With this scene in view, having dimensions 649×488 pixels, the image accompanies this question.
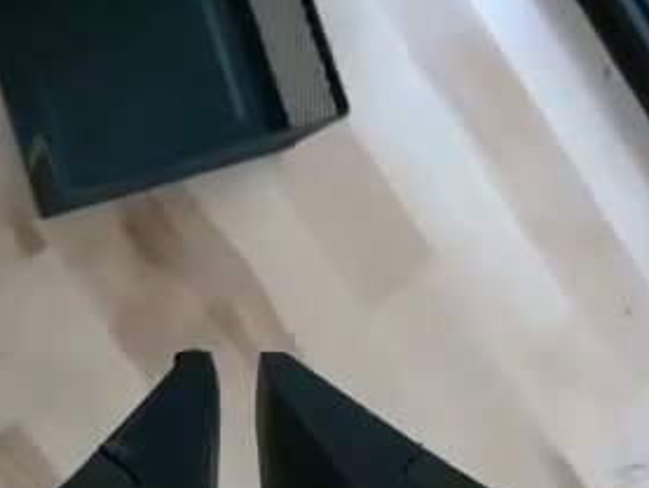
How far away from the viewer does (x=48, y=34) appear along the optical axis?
0.272m

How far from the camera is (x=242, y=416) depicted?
0.289m

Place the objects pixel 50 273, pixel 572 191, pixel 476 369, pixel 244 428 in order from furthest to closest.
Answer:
pixel 572 191
pixel 476 369
pixel 244 428
pixel 50 273

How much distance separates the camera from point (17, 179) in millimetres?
262

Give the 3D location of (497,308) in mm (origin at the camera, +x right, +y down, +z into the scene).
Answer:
(72, 28, 346)

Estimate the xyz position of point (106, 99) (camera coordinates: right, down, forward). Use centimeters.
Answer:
(-8.2, -5.4, 28.0)

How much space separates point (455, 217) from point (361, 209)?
0.147 feet

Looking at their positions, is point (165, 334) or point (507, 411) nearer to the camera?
point (165, 334)

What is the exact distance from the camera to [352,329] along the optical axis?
0.314m

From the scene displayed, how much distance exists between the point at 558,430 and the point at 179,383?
0.955 feet

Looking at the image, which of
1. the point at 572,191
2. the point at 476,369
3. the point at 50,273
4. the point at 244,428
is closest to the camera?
the point at 50,273

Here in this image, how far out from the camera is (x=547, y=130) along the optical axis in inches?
14.61

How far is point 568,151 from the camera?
0.375 metres

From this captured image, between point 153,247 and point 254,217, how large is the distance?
0.043 meters

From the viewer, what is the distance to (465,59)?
356mm

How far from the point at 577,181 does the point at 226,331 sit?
0.601ft

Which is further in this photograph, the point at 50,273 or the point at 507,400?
the point at 507,400

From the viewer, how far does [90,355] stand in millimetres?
265

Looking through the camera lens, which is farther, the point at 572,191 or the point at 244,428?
the point at 572,191

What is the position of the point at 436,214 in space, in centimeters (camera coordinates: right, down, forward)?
(4.6, -1.2, 33.9)

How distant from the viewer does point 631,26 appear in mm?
388

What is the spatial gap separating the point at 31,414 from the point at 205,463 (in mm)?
206

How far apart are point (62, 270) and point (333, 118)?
0.110 metres
